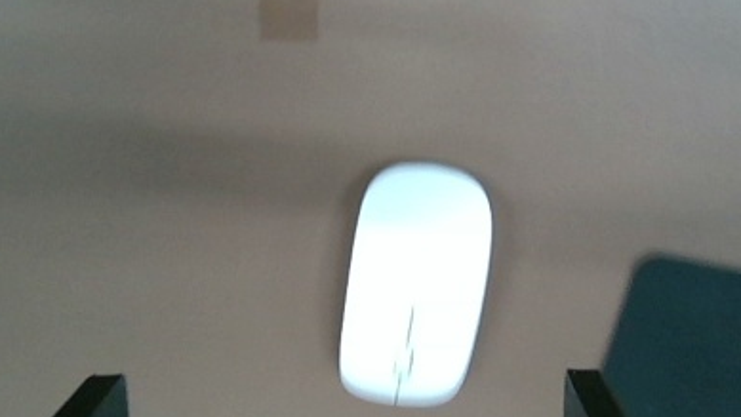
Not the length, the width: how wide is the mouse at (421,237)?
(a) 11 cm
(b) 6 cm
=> (b)
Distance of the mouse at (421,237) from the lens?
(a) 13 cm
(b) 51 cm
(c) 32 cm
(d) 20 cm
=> (c)
